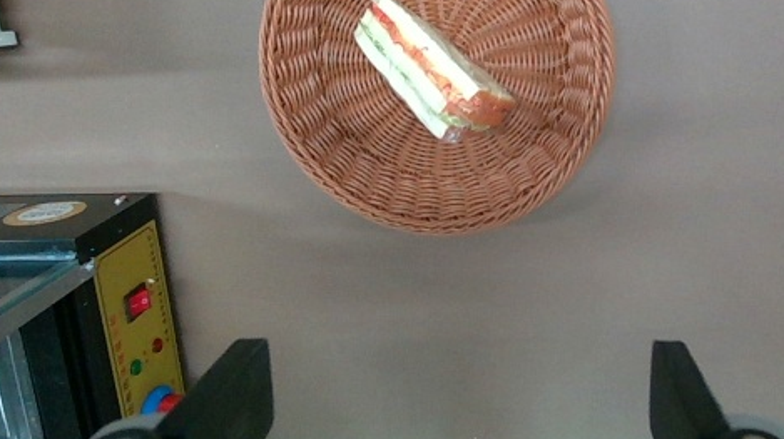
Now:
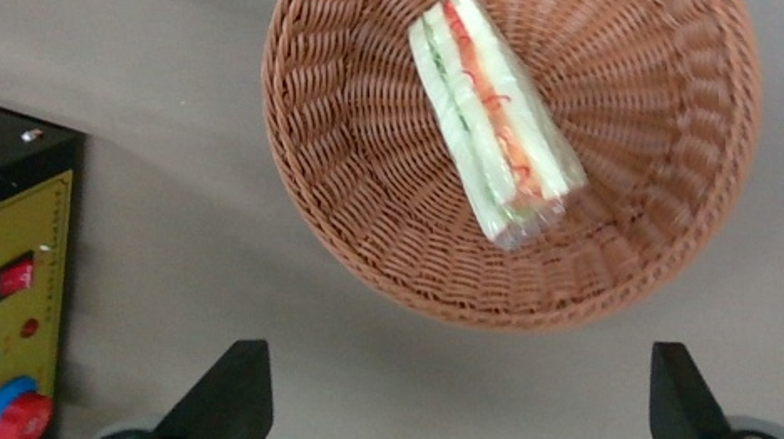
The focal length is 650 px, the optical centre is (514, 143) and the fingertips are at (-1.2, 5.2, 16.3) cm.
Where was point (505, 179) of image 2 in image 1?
[438, 97]
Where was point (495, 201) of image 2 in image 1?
[435, 112]
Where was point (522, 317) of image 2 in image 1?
[500, 212]
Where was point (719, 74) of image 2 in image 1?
out of view
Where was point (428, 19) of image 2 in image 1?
[364, 21]
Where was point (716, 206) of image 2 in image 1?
[602, 81]
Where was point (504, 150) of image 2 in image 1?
[433, 80]
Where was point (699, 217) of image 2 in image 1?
[595, 94]
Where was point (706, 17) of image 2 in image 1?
out of view
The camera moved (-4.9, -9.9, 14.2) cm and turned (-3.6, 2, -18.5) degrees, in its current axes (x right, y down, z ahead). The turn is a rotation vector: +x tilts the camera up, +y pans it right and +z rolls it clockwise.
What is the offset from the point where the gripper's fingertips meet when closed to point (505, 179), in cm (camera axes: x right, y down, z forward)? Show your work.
Same point in image 1: (438, 97)
Lens distortion: small
Corrected for the turn = (438, 97) rotated by (3.6, -2, 18.5) degrees = (440, 30)
Shift in y = 30 - 179 = -149 px
Pixels from centre = 30 - 143 = -113 px
Depth = (focal length * move down - pixels from centre * move ahead) / shift = (650 * (-9.9) - (-113) * 14.2) / (-149) = (-6435 - (-1604.6)) / (-149) = -4830.4 / (-149) = 32.4 cm
Right of the camera = (x - centre x) * depth / focal length = (505 - 514) * 32.4 / 650 = -0.4 cm
Down from the camera = (y - centre y) * depth / focal length = (179 - 143) * 32.4 / 650 = 1.8 cm
From the fingertips = (right, down, depth) - fingertips = (-0.4, 1.8, 32.4) - (-1.2, 5.2, 16.3) = (0.8, -3.4, 16.1) cm
Between the fingers? no
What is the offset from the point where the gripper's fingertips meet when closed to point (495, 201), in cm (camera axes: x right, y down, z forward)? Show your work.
Same point in image 1: (435, 112)
Lens distortion: small
Corrected for the turn = (435, 112) rotated by (3.6, -2, 18.5) degrees = (432, 44)
Shift in y = 44 - 201 = -157 px
Pixels from centre = 44 - 143 = -99 px
Depth = (focal length * move down - pixels from centre * move ahead) / shift = (650 * (-9.9) - (-99) * 14.2) / (-157) = (-6435 - (-1405.8)) / (-157) = -5029.2 / (-157) = 32.0 cm
Right of the camera = (x - centre x) * depth / focal length = (495 - 514) * 32.0 / 650 = -0.9 cm
Down from the camera = (y - centre y) * depth / focal length = (201 - 143) * 32.0 / 650 = 2.9 cm
From the fingertips = (right, down, depth) - fingertips = (-0.9, 2.9, 32.0) - (-1.2, 5.2, 16.3) = (0.3, -2.3, 15.7) cm
Between the fingers? no
